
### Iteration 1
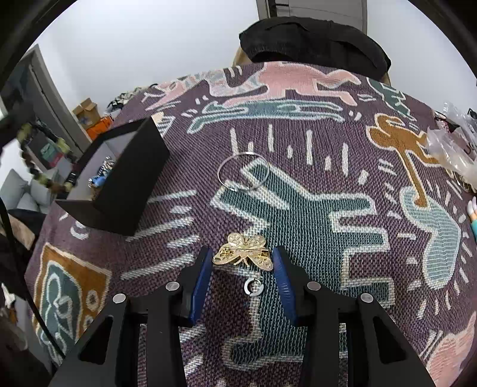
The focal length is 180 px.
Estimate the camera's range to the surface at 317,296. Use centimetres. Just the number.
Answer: 6.8

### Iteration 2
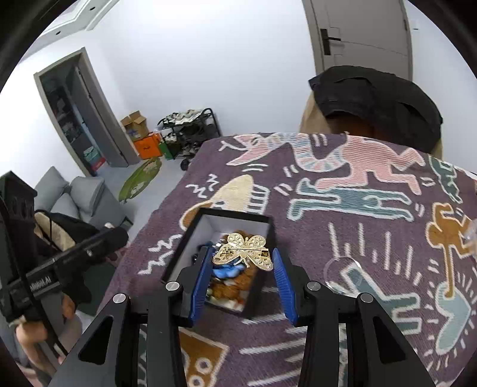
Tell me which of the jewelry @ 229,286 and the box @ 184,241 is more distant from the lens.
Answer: box

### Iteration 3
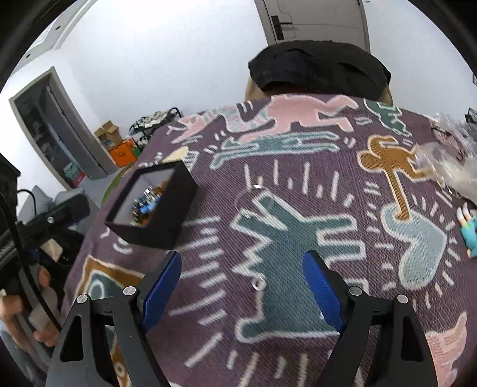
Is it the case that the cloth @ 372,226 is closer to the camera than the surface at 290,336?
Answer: No
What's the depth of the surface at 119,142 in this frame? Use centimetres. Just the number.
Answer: 202.1
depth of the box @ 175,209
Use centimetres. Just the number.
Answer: 23.7
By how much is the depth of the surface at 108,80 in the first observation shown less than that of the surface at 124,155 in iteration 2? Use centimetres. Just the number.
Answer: 106.7
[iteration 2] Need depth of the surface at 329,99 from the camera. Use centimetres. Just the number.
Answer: 42.5

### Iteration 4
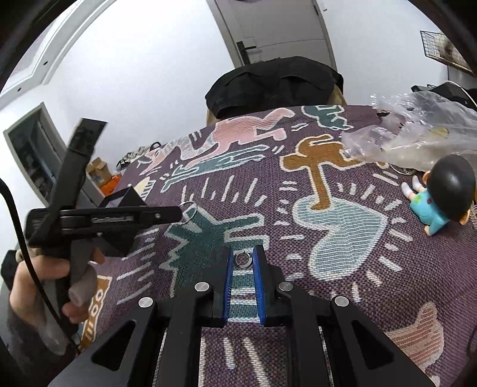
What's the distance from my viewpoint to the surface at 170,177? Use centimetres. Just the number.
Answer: 39.2
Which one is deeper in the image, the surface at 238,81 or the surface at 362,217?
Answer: surface at 238,81
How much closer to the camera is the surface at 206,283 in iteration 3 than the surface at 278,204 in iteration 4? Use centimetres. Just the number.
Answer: 4.3
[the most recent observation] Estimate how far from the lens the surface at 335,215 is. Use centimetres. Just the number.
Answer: 18.9
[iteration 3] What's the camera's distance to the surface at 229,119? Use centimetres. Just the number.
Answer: 41.6
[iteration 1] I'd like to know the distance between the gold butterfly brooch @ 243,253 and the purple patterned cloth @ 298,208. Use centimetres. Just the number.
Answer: 5.9
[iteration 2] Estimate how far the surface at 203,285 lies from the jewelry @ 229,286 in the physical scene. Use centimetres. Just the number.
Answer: 11.2
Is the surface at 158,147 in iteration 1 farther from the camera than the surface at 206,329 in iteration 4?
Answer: Yes
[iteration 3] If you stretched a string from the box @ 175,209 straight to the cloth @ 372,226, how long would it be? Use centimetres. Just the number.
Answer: 24.9
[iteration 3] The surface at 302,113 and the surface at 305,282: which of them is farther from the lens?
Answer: surface at 302,113
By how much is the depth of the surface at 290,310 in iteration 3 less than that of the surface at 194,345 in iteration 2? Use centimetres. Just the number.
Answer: 2.5
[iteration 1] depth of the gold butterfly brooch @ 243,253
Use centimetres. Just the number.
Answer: 13.2
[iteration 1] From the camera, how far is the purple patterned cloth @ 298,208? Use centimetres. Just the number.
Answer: 14.8
